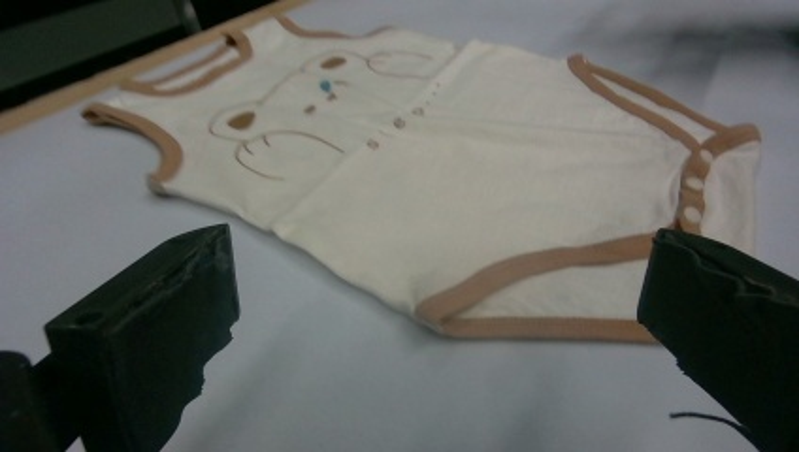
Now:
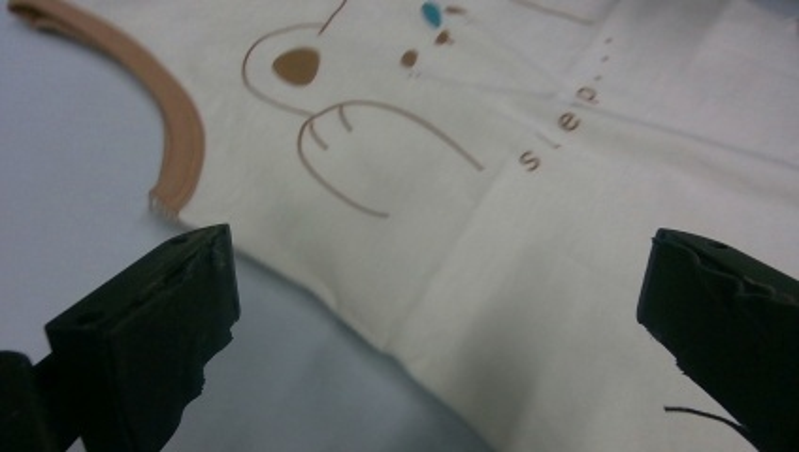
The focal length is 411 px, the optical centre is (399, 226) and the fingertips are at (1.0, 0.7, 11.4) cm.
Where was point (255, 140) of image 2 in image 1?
[211, 154]
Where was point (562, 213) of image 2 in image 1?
[387, 165]
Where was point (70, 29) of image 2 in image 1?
[113, 119]
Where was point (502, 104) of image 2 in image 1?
[360, 121]
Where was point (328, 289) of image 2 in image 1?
[240, 207]
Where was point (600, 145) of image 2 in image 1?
[419, 132]
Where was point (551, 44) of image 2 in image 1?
[399, 91]
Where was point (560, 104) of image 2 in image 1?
[396, 116]
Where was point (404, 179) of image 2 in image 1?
[296, 162]
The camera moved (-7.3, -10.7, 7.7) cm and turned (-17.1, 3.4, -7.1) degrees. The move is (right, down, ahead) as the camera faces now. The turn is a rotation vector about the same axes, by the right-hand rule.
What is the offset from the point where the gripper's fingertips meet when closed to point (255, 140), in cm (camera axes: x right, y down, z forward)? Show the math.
In image 1: (211, 154)
Lens distortion: small
Corrected for the turn = (211, 154) rotated by (17.1, -3.4, 7.1) degrees = (176, -18)
Parallax in y = -18 - 140 = -158 px
Pixels from centre = -18 - 226 = -244 px
Depth = (focal length * move down - pixels from centre * move ahead) / parallax = (411 * (-10.7) - (-244) * 7.7) / (-158) = (-4397.7 - (-1878.8)) / (-158) = -2518.9 / (-158) = 15.9 cm
Right of the camera = (x - centre x) * depth / focal length = (255 - 399) * 15.9 / 411 = -5.6 cm
Down from the camera = (y - centre y) * depth / focal length = (140 - 226) * 15.9 / 411 = -3.3 cm
Offset = (right, down, depth) - fingertips = (-5.6, -3.3, 15.9) - (1.0, 0.7, 11.4) = (-6.6, -4.0, 4.5) cm
Between the fingers? no
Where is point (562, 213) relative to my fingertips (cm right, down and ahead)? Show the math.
In image 1: (387, 165)
Lens distortion: small
Corrected for the turn = (387, 165) rotated by (17.1, -3.4, 7.1) degrees = (377, 27)
Parallax in y = 27 - 213 = -186 px
Pixels from centre = 27 - 226 = -199 px
Depth = (focal length * move down - pixels from centre * move ahead) / parallax = (411 * (-10.7) - (-199) * 7.7) / (-186) = (-4397.7 - (-1532.3)) / (-186) = -2865.4 / (-186) = 15.4 cm
Right of the camera = (x - centre x) * depth / focal length = (562 - 399) * 15.4 / 411 = 6.1 cm
Down from the camera = (y - centre y) * depth / focal length = (213 - 226) * 15.4 / 411 = -0.5 cm
Offset = (right, down, depth) - fingertips = (6.1, -0.5, 15.4) - (1.0, 0.7, 11.4) = (5.1, -1.2, 4.0) cm
Between the fingers? no
